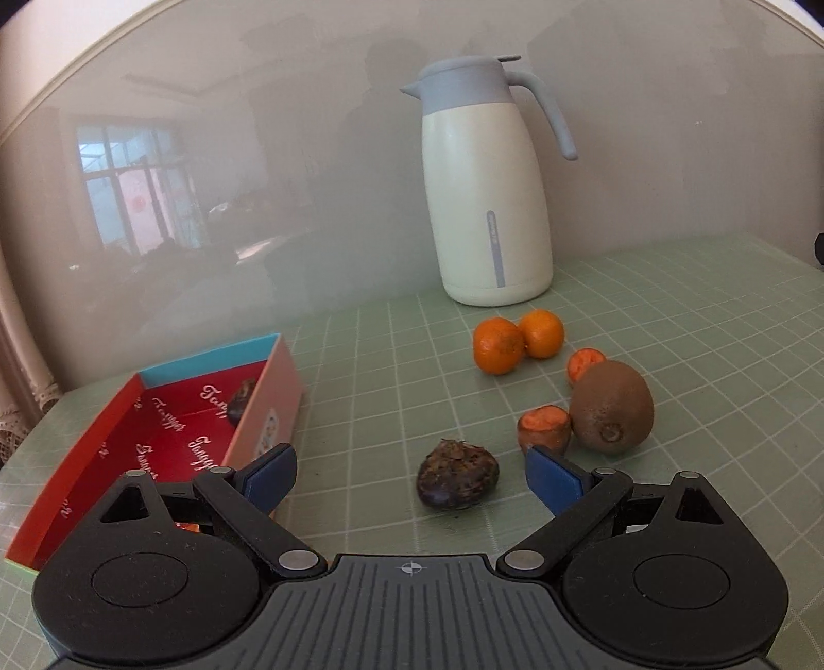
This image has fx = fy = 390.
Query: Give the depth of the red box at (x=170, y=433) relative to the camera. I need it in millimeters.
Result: It's about 301 millimeters away.
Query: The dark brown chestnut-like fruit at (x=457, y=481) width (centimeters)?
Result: Maybe 4.0 centimeters.
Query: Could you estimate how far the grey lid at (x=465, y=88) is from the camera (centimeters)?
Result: Somewhere near 29.8 centimeters.
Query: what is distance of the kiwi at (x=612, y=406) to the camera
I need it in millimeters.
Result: That's 173 millimeters.
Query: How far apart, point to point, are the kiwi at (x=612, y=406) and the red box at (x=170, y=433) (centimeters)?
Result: Estimated: 35.0 centimeters.
